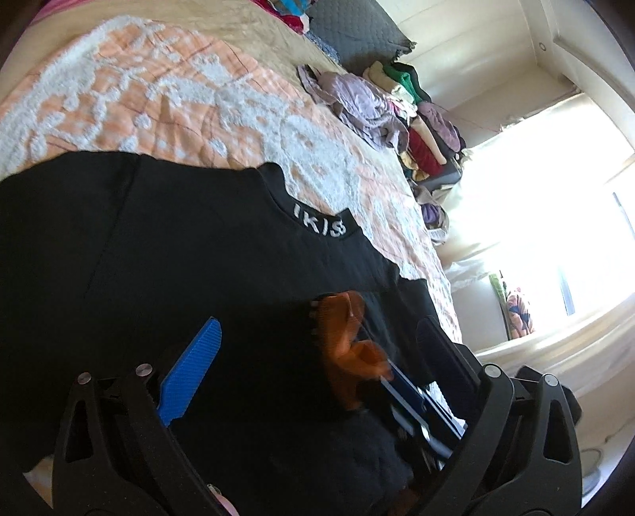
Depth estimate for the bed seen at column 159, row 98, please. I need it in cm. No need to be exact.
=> 16 centimeters.
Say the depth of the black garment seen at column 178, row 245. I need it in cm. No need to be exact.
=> 13 centimeters.
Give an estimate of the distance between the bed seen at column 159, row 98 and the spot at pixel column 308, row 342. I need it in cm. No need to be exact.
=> 26 centimeters.
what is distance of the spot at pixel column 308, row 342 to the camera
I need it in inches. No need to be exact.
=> 7 inches.
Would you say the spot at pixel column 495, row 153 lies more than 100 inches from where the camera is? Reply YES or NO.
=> NO.
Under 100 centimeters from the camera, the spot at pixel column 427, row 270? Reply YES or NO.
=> YES.
